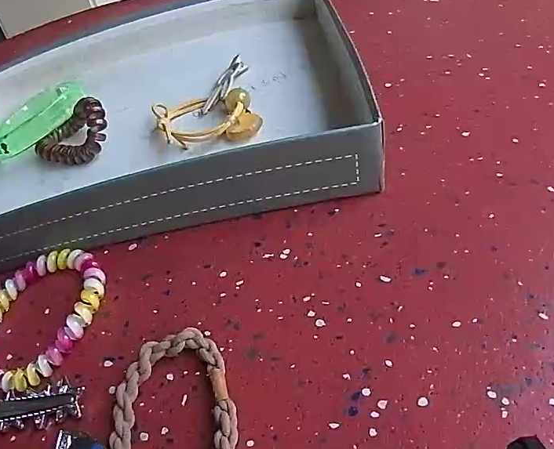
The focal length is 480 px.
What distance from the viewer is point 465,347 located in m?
0.150

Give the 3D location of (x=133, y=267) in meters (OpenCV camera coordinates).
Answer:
(-0.062, 0.017, 0.202)

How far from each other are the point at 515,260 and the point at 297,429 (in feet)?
0.341

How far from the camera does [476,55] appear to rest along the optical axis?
0.280m

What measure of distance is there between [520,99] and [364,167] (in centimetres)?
12.1

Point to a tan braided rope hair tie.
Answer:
(176, 427)

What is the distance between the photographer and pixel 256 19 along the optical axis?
345 mm

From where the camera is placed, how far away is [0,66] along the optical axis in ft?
1.133

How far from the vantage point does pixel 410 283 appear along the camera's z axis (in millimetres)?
172

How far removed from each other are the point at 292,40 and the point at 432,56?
0.095m

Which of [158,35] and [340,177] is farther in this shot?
[158,35]

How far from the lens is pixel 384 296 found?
0.556 ft

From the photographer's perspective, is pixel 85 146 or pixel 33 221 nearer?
pixel 33 221

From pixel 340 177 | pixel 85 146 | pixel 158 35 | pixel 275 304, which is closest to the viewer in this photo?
pixel 275 304

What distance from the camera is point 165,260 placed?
0.201 m

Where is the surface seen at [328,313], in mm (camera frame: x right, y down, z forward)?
(18, 31, 169)

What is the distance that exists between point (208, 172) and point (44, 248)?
0.089m

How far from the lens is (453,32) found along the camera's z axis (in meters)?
0.305
